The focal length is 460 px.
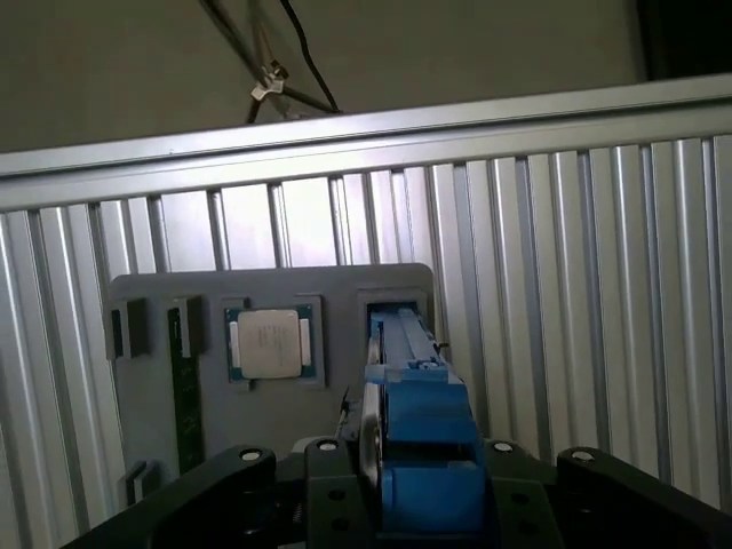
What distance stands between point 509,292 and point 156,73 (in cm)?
113.9

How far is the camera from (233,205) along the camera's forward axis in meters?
0.302

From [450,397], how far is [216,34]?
4.084 feet

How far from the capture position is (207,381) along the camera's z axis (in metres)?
0.292

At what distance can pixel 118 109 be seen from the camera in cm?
111.0

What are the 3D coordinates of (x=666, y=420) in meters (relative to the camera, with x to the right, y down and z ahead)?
(0.205, 0.095, 0.305)

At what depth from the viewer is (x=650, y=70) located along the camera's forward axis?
3.506 feet

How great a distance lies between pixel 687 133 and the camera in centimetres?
30.4

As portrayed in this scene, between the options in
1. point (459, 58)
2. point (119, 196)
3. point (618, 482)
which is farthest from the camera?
point (459, 58)

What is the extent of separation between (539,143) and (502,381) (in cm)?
16.2

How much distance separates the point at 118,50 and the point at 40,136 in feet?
0.944

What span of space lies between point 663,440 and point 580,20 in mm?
1139

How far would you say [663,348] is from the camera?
304 millimetres

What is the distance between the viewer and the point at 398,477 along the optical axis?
0.099m

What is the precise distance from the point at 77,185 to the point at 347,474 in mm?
299

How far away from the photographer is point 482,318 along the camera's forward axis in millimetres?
304

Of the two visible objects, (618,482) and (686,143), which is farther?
(686,143)

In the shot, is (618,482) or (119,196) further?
(119,196)

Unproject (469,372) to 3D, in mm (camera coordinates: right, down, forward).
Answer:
(70, 62, 304)

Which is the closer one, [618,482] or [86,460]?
[618,482]

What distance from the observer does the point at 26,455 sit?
0.990 ft

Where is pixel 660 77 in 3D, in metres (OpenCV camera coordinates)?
(0.687, -0.475, 1.043)

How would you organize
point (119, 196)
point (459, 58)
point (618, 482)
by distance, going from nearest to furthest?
point (618, 482), point (119, 196), point (459, 58)
